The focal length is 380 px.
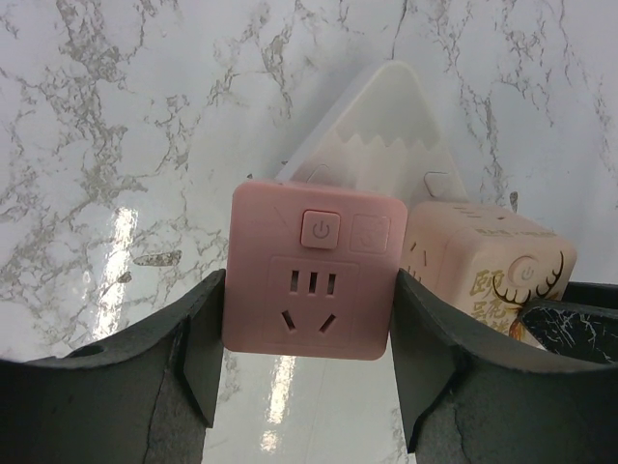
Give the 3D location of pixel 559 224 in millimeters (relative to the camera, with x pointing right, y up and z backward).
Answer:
(181, 6, -277)

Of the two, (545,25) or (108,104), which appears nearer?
(108,104)

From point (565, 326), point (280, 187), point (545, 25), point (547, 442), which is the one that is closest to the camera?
point (547, 442)

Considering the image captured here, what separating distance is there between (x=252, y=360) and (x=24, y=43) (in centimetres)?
21.4

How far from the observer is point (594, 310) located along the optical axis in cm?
14.6

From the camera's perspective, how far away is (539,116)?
0.266m

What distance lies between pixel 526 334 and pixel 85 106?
0.821 feet

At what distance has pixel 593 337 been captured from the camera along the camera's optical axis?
14.3 cm

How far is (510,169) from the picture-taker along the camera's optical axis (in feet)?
0.867

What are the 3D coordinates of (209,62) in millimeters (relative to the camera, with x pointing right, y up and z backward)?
(-61, 98, -216)

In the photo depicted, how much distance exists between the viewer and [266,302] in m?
0.127

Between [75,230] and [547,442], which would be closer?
[547,442]

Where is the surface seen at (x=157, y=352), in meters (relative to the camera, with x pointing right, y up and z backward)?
(-0.032, -0.024, -0.076)

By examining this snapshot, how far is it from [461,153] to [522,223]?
0.094 meters

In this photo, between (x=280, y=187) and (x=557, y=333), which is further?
(x=557, y=333)

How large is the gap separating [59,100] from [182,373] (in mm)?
187

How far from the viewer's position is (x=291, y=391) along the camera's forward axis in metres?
0.242

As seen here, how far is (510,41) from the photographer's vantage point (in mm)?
257

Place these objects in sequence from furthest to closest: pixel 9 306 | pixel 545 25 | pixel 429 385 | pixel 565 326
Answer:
pixel 545 25 → pixel 9 306 → pixel 565 326 → pixel 429 385

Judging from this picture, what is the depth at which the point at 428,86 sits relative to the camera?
246 millimetres

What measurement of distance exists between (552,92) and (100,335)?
1.106 feet

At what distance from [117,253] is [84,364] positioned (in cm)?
17.0

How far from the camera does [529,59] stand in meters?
0.261
